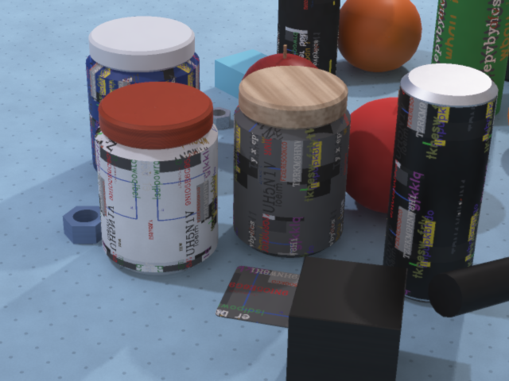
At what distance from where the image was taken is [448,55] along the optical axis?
784 mm

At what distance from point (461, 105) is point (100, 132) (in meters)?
0.211

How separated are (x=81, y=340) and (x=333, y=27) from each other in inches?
15.90

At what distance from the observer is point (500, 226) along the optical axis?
2.194 feet

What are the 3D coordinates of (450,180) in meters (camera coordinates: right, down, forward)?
(0.107, -0.005, 0.546)

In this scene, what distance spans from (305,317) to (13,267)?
0.218 m

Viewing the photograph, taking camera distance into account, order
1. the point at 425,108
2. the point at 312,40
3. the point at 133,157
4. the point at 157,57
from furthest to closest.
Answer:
1. the point at 312,40
2. the point at 157,57
3. the point at 133,157
4. the point at 425,108

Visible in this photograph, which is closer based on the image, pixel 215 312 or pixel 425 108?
pixel 425 108

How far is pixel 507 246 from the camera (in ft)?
2.123

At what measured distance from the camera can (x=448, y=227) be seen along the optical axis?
0.561m

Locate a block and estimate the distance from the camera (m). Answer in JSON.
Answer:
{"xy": [345, 321], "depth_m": 0.482}

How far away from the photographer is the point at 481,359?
545 mm

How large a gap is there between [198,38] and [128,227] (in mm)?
414

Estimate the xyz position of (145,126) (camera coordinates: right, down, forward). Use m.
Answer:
(-0.062, -0.036, 0.561)

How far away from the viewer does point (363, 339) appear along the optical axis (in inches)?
19.08

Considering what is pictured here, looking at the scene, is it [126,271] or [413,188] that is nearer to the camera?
[413,188]

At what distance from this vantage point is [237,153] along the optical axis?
61.3 cm

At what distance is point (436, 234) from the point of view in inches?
22.15
